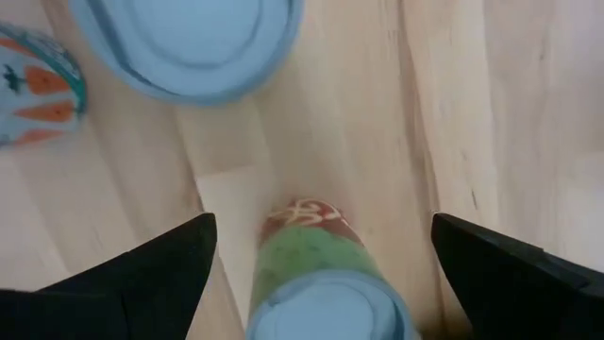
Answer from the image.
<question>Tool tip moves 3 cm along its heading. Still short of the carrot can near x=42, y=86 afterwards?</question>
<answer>Yes.</answer>
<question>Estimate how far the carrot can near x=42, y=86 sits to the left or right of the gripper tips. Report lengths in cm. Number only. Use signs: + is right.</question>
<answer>-12.4</answer>
